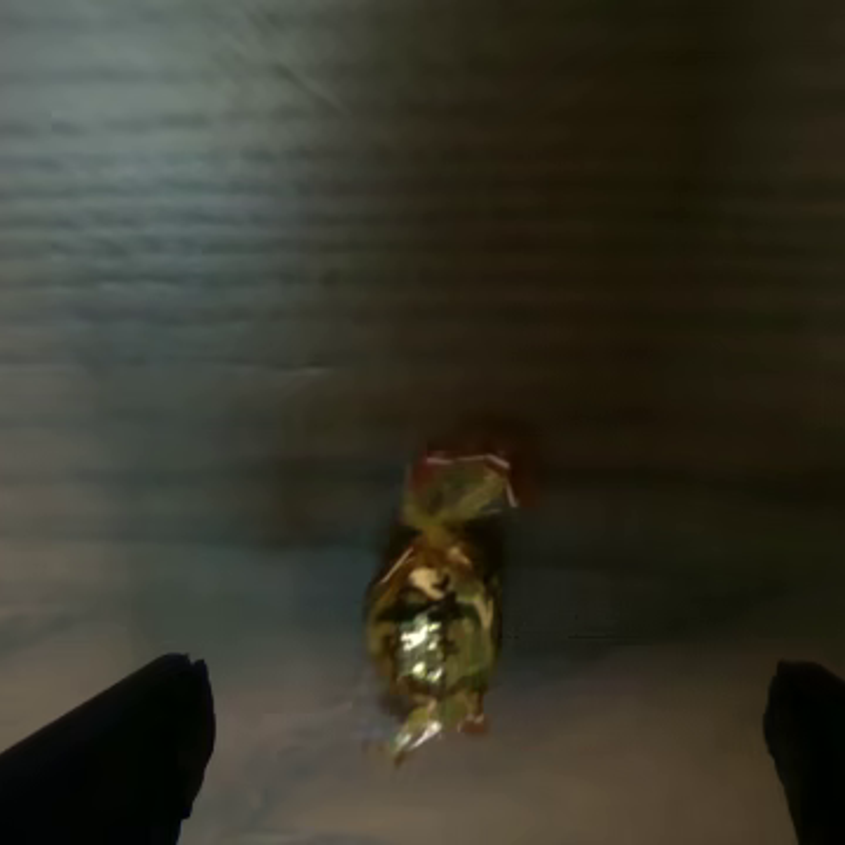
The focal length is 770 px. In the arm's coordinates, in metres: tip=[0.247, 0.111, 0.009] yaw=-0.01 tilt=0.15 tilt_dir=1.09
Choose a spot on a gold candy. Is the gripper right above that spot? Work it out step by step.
Gold candy: at (435, 604)
Going straight down, the gripper lands at: (495, 604)
Error right in the picture ~ -0.009 m
Error up in the picture ~ 0.000 m
Picture right, in the arm's axes = (cos(yaw), sin(yaw)) = (cos(-0.01), sin(-0.01)) = (1.000, -0.010)
Picture up, in the arm's axes = (-sin(yaw), cos(yaw)) = (0.010, 1.000)
Move = error right * picture right + error up * picture up = -0.009 * (1.000, -0.010) + 0.000 * (0.010, 1.000) = (-0.009, 0.000) m
Target = tip + move = (0.247, 0.111) + (-0.009, 0.000) = (0.238, 0.111) m
Length of the move = sqrt((-0.009)**2 + 0.000**2) = 0.009 m
Lined up (within 0.02 m)? 0.009 < 0.02, so yes
